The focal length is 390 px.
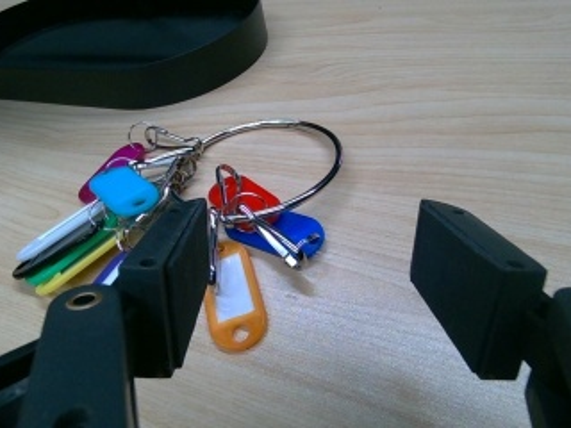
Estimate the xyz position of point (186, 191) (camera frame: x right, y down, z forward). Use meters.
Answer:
(-0.051, -0.011, 0.198)

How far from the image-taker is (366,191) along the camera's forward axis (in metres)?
0.18

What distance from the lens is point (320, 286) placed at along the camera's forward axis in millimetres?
149

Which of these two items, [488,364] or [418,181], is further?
[418,181]

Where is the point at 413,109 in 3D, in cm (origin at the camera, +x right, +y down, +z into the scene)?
(7.0, -5.7, 21.2)

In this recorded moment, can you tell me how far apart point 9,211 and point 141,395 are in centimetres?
14.5

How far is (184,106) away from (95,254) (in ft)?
0.42

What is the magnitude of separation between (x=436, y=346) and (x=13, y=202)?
22.8cm

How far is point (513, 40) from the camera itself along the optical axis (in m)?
0.24

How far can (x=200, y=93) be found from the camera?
0.856 feet

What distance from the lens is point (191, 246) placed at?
0.09 metres

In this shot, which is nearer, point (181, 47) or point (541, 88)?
point (541, 88)

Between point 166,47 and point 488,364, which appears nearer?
point 488,364

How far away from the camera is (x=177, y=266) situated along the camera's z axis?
0.247ft

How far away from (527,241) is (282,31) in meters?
0.24

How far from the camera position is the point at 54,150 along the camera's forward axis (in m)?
0.25

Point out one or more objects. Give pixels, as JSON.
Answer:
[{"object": "wire key ring", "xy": [277, 170]}]

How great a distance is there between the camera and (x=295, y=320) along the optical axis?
0.463 ft
